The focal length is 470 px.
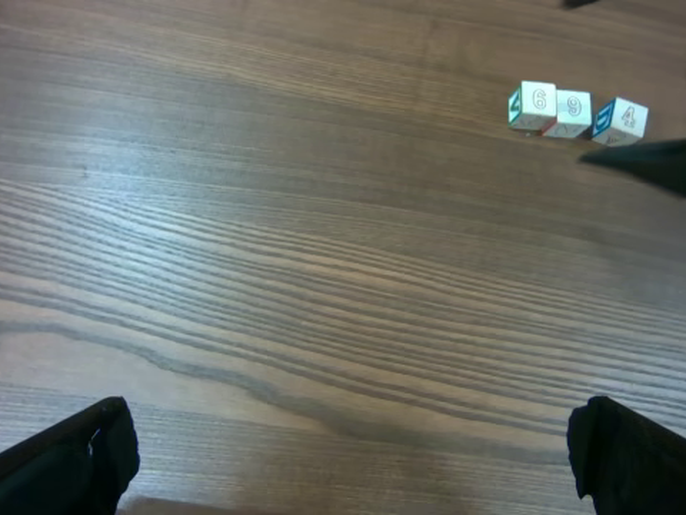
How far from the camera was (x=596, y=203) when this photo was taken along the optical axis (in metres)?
0.400

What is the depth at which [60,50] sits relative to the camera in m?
0.395

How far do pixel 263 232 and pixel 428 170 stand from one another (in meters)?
0.148

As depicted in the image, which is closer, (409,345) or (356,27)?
(409,345)

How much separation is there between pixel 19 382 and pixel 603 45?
575 mm

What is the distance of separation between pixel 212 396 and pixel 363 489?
135mm

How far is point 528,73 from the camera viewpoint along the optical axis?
41.8cm

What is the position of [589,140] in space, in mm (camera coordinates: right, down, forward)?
(223, -105, 409)

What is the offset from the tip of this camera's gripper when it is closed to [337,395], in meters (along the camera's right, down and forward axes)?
(-0.006, 0.073, 0.265)

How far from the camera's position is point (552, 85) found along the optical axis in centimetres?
38.2

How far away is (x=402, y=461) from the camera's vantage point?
35.5cm

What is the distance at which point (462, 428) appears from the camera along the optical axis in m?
0.361

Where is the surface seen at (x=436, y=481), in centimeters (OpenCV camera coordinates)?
(7.2, 17.3, 35.3)

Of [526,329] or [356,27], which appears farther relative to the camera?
[356,27]

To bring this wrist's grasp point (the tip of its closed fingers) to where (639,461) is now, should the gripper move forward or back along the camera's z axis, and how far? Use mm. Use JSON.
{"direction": "back", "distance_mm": 19}

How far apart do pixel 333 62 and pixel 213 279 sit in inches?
8.44

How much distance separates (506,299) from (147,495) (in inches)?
12.35

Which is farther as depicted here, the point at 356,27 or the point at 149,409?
the point at 356,27

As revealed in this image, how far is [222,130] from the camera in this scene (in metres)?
0.392

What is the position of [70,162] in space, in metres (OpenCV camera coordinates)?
(-0.219, -0.077, 0.380)

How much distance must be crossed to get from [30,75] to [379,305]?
0.345 meters

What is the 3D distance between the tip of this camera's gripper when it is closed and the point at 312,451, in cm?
28.2

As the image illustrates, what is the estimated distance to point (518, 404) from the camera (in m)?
0.367

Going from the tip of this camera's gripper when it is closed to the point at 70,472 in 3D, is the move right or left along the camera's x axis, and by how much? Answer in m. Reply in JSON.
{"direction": "left", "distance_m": 0.048}

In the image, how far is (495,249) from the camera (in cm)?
38.7
